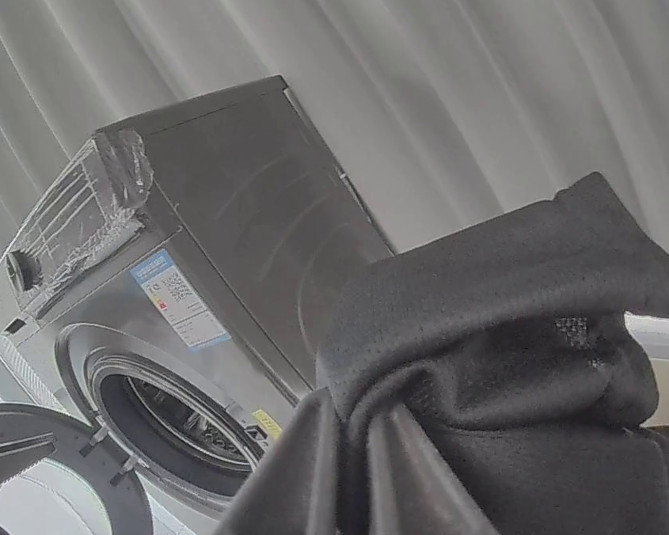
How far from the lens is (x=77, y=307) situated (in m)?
0.494

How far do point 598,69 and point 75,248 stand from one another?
76.1 cm

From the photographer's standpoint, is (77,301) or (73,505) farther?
(73,505)

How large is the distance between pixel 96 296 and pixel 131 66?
0.626m

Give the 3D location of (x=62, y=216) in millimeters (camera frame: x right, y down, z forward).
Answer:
(-304, -45, 411)

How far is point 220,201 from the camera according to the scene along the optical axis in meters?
0.447

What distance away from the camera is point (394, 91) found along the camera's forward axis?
2.241 ft

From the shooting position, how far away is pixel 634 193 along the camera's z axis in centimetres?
61.3

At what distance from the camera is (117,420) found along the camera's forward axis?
0.675 meters

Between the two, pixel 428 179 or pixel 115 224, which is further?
pixel 428 179

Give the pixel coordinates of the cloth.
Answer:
[524,392]

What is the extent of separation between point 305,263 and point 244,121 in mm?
212

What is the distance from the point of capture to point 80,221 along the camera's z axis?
395 mm

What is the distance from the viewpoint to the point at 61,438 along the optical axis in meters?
0.638

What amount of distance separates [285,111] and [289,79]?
7.0cm

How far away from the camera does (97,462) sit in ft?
2.196

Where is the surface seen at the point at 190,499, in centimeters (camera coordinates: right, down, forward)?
(-27.3, 45.5, 74.3)
